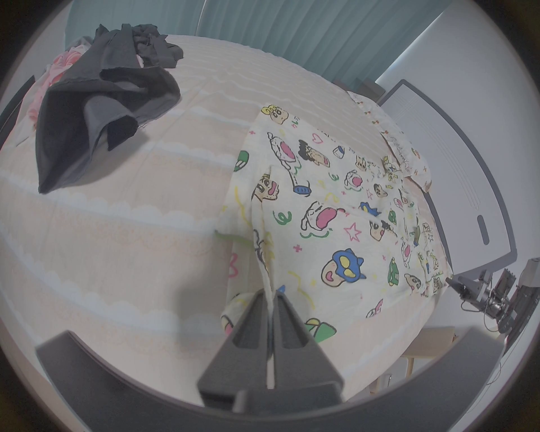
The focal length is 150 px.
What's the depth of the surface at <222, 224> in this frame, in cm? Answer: 12.0cm
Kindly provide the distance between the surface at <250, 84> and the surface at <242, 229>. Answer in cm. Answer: 34.4cm
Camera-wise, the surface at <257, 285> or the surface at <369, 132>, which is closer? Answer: the surface at <257, 285>
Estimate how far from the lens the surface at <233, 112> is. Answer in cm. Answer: 18.7cm
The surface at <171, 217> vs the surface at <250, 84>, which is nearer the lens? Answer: the surface at <171, 217>
